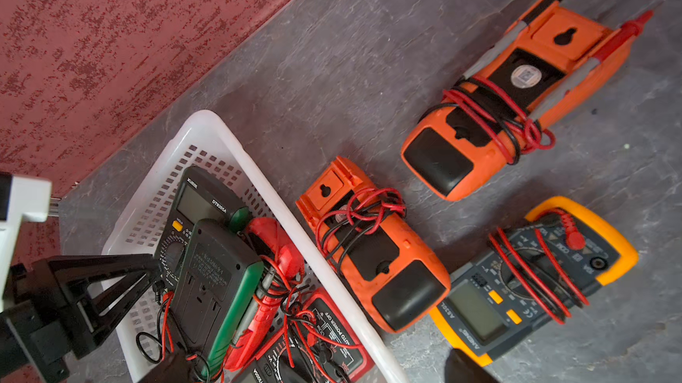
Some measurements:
> If we cropped this photo down to only its left half, would the yellow meter at pixel (531, 279) still be in it?
no
> Which way should the camera turn, right or left, for the yellow meter at pixel (531, 279) to still be visible after whatever is at the centre of the current view has left the frame?
right
